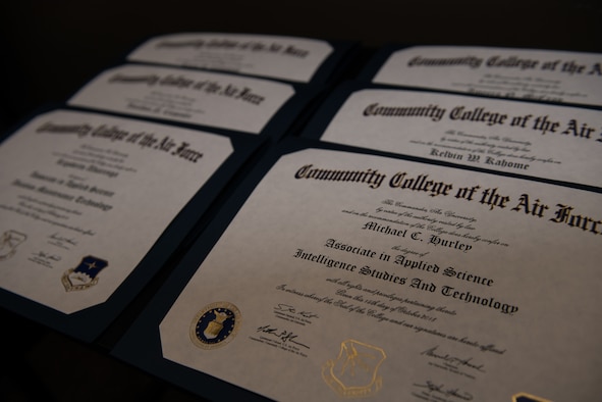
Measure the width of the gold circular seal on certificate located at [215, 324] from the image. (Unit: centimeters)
Looks like 4.1cm.
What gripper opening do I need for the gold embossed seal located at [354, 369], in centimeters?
It's about 3.8cm across.
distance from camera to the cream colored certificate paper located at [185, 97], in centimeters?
Roughly 70.7cm from the viewpoint.
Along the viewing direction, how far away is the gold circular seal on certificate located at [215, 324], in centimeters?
The depth is 46.5cm.
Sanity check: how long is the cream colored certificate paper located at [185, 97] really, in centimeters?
It comes to about 22.7cm.
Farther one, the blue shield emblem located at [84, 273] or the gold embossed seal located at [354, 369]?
The blue shield emblem, by depth.
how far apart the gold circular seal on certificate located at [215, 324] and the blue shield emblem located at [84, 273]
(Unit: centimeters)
That's roughly 13.7cm.
